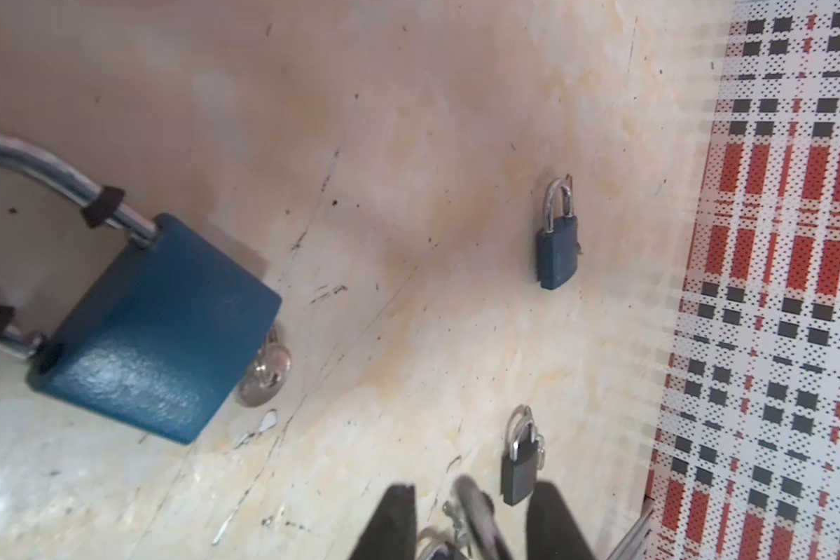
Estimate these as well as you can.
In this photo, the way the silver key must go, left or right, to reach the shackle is right.
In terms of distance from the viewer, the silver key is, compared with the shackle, farther.
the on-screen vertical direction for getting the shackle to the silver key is up
